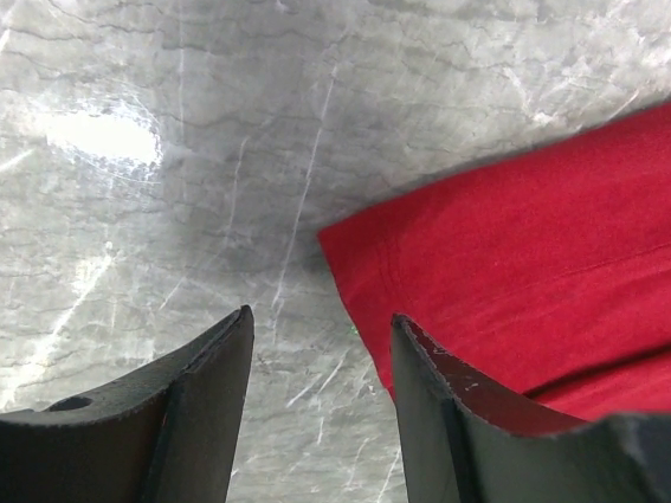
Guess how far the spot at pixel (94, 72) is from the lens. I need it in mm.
128 mm.
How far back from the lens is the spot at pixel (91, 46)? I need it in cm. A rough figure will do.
12 cm.
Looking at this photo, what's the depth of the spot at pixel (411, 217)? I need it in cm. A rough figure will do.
17 cm.
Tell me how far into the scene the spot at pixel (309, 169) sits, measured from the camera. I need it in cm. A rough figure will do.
15 cm.
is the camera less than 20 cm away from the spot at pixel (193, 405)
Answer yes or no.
Yes.
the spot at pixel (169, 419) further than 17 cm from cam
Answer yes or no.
No.
